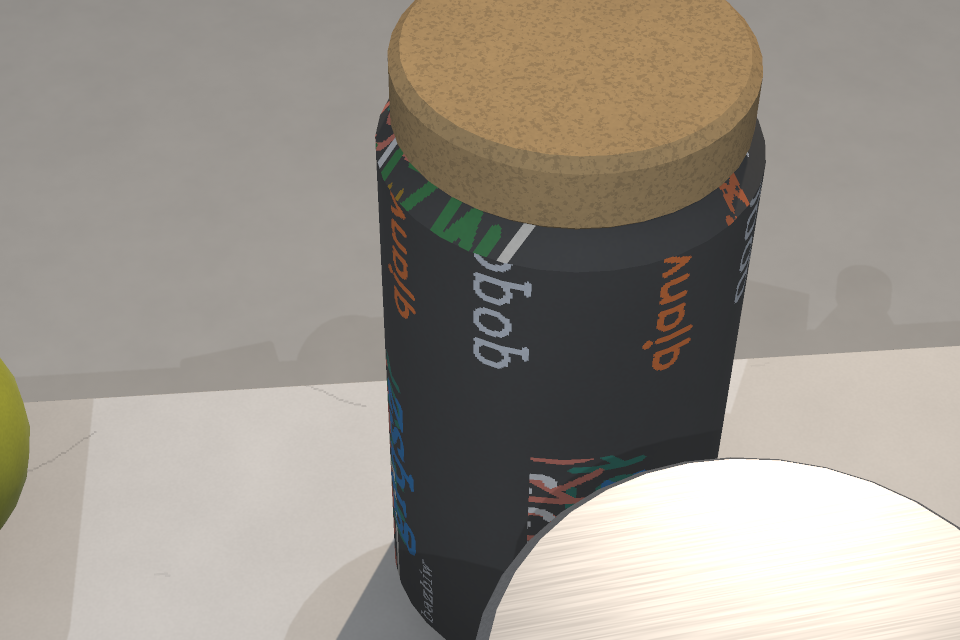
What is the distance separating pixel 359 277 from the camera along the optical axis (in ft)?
5.397

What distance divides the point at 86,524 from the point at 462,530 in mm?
105

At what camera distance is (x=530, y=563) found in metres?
0.232

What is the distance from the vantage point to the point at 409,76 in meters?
0.272

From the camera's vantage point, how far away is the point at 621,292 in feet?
0.897

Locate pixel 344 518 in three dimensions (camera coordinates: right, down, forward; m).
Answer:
(-0.031, 0.046, 0.386)

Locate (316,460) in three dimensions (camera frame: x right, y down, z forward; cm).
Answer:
(-3.9, 3.3, 39.8)

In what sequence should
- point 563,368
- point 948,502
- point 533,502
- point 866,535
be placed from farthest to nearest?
point 948,502, point 533,502, point 563,368, point 866,535

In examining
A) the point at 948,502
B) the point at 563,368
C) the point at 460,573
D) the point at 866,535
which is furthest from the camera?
the point at 948,502

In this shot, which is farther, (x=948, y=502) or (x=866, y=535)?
(x=948, y=502)

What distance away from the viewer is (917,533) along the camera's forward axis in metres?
0.236

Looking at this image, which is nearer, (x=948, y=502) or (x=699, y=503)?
(x=699, y=503)

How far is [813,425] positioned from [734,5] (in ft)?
5.367

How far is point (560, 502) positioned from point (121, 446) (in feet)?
0.444

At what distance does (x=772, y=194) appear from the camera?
1.737 m

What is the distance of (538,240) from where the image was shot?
26.9cm

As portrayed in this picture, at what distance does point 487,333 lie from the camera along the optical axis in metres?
0.283

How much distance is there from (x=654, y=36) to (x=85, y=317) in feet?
4.540

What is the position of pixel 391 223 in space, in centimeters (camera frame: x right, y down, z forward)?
(-1.5, -1.7, 28.8)

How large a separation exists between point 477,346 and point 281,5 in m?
1.743

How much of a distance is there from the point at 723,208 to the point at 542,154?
36mm

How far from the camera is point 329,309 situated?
1.613 meters
